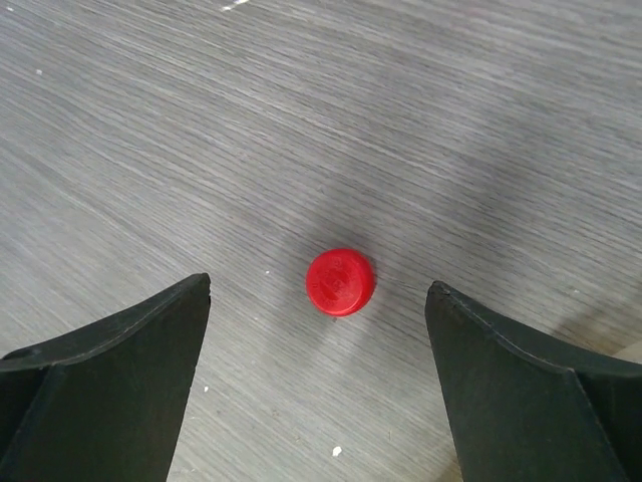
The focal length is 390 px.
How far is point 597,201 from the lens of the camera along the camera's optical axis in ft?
0.51

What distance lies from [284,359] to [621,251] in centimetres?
15.6

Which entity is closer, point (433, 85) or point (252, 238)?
point (433, 85)

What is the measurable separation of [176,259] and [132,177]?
59 millimetres

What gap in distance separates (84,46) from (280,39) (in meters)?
0.14

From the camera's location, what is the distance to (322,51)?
0.19 m

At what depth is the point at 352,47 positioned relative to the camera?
188 mm

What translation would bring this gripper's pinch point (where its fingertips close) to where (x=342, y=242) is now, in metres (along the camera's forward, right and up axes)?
(0.042, 0.012, 0.017)

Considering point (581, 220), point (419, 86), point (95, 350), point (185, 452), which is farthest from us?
point (185, 452)

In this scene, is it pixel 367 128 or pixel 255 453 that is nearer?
pixel 367 128

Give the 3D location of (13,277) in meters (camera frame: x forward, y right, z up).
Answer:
(0.275, -0.219, -0.026)

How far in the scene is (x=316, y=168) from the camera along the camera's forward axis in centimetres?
19.5

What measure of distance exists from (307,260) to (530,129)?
115 mm

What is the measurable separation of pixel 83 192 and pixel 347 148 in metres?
0.18

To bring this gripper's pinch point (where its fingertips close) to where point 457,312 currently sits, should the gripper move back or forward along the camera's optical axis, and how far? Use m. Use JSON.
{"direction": "back", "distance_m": 0.036}

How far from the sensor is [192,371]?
5.24 inches

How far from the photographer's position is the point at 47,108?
26.1 cm

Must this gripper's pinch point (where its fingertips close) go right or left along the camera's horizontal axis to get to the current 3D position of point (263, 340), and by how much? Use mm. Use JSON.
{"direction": "left", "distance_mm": 28}

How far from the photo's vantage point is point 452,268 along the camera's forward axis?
17.3cm

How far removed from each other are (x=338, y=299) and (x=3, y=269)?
0.841 ft

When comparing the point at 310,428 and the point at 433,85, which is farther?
the point at 310,428

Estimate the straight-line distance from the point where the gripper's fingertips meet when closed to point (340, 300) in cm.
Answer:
3.4

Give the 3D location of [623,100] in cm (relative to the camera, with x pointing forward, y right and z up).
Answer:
(15.1, 11.7, 5.4)

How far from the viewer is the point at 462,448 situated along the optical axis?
0.359ft

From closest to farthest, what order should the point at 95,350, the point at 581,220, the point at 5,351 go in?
1. the point at 95,350
2. the point at 581,220
3. the point at 5,351

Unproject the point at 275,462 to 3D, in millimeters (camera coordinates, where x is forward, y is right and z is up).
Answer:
(205, -25, -117)

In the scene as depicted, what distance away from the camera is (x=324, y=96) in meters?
0.19
